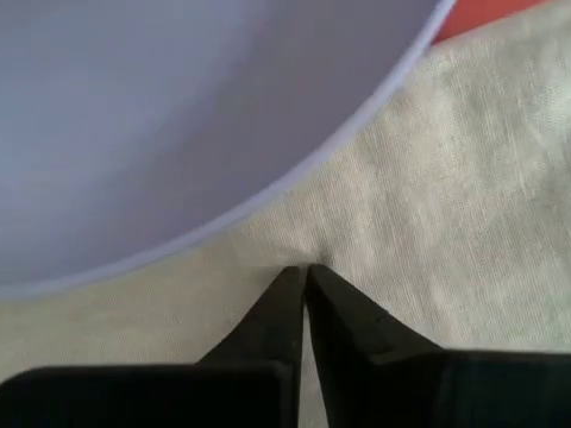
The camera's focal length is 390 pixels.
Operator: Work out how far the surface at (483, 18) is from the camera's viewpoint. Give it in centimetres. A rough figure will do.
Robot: Somewhere near 11 centimetres.
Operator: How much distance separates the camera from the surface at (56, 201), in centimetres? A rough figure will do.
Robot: Looks like 9 centimetres.
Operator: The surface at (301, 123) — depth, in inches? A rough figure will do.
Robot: I'd say 4 inches.
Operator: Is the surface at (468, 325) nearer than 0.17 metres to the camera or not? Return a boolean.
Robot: true
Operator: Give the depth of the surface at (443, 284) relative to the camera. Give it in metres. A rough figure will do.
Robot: 0.11 metres, roughly.
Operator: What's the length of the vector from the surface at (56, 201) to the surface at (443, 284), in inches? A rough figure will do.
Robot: Roughly 4 inches.
